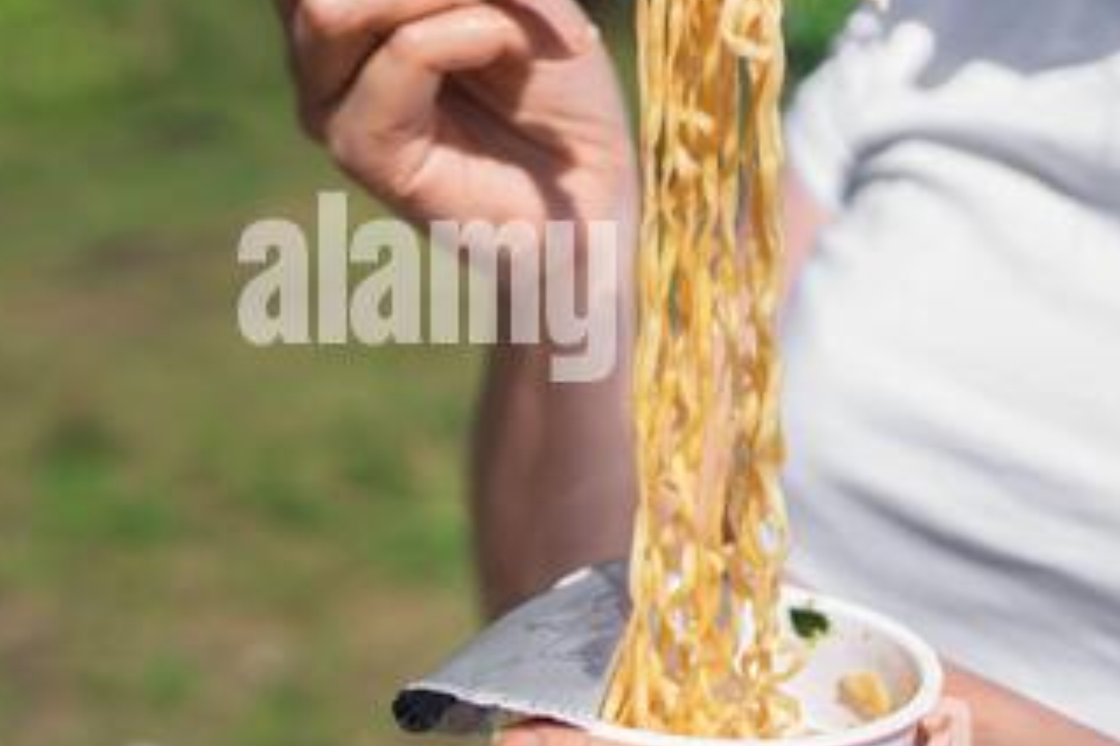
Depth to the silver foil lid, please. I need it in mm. Approximately 818 millimeters.
